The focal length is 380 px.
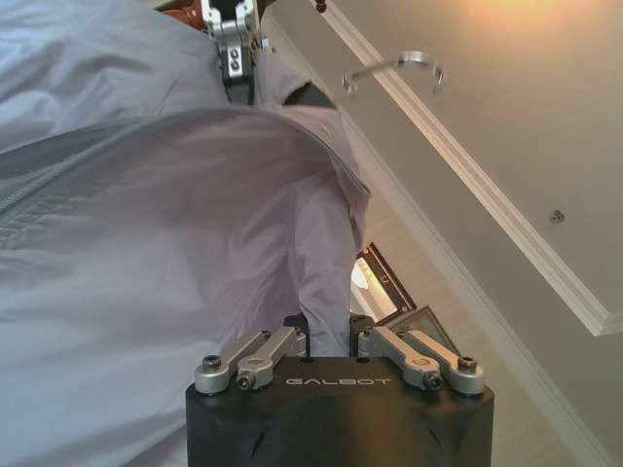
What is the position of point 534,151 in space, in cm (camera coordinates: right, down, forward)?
(138.3, -51.8, 229.5)

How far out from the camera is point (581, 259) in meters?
2.40

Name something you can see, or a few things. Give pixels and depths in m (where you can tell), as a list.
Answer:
- hook [418,58]: 2.679 m
- cloth [176,224]

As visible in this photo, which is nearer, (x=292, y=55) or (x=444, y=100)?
(x=444, y=100)

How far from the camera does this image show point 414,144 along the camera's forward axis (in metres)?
3.36

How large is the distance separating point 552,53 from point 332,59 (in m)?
2.53

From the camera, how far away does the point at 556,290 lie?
257.8 cm

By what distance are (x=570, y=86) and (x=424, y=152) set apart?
4.614 ft

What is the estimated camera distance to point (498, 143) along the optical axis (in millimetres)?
2541

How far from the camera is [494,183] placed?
9.240ft

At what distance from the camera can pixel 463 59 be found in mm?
2434

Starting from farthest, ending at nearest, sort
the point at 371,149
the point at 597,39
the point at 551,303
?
1. the point at 371,149
2. the point at 551,303
3. the point at 597,39

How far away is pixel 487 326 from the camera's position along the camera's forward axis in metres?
3.48

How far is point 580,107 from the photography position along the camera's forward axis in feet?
6.17

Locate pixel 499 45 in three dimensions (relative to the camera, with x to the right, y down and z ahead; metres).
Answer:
(1.087, -1.081, 2.129)

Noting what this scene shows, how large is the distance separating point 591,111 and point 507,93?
517 millimetres

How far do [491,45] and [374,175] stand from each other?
2.04m

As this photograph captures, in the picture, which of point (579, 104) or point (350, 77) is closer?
point (579, 104)
